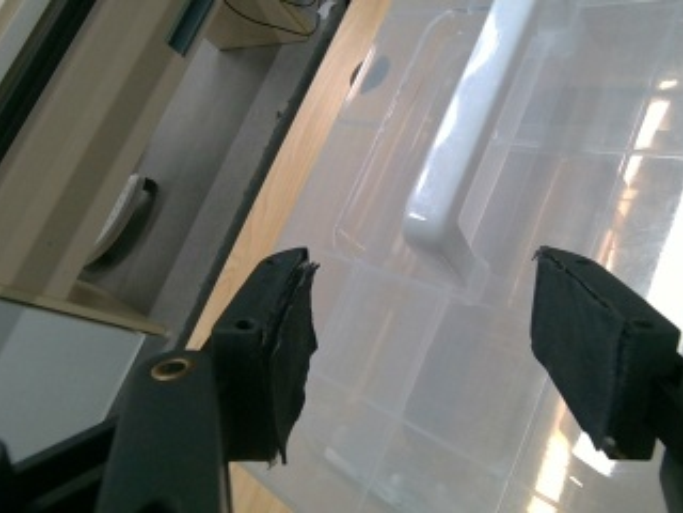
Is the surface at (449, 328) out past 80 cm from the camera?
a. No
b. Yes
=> a
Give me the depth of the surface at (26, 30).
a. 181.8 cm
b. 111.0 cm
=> b
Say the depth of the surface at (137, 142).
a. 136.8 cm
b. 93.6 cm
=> a
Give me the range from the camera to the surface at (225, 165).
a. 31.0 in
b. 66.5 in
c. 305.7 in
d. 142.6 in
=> b
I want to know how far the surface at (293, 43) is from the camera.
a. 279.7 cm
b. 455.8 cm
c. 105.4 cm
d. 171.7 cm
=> d
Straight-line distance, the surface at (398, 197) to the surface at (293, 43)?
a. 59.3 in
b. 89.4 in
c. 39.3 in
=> a
